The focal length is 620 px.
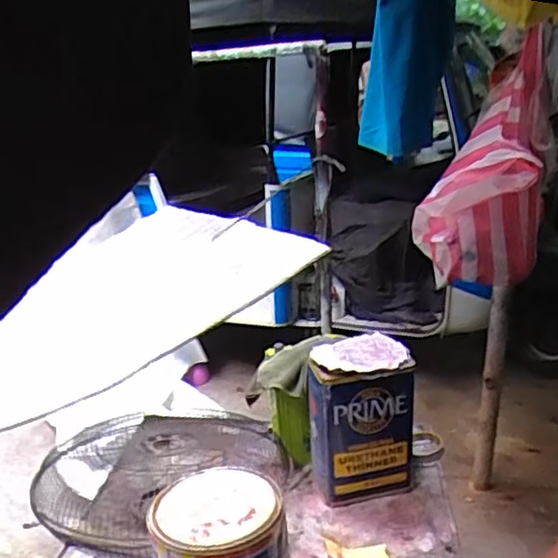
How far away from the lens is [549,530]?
80.11 inches

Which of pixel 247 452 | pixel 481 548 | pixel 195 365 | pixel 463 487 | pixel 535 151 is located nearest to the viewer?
pixel 247 452

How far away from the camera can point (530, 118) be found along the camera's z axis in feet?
5.297

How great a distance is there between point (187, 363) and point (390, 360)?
197.1cm

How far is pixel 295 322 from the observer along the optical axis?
2.936 meters

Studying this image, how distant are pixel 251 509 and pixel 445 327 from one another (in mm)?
2263

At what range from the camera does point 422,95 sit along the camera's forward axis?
3.646 ft

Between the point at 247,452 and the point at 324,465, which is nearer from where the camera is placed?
the point at 324,465

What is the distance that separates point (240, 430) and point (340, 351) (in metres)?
0.350

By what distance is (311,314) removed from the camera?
2.884 metres

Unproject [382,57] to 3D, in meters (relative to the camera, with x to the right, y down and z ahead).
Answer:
(0.173, -0.369, 1.031)

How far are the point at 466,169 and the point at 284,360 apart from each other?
0.828 meters

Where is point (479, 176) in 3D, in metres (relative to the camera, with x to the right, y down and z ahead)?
(0.527, -0.268, 1.624)

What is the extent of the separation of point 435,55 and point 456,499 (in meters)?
1.647

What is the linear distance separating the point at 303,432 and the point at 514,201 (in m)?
0.907

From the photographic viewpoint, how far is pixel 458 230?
5.533 ft

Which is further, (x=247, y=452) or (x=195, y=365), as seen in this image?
(x=195, y=365)

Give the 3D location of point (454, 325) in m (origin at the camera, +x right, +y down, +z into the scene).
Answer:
(0.817, 0.219, 2.877)

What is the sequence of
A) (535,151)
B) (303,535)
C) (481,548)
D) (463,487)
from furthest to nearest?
(463,487) → (481,548) → (535,151) → (303,535)

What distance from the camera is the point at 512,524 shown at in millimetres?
2068

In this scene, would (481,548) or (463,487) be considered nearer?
(481,548)

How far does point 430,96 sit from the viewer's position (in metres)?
1.160

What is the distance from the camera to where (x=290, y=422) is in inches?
45.12
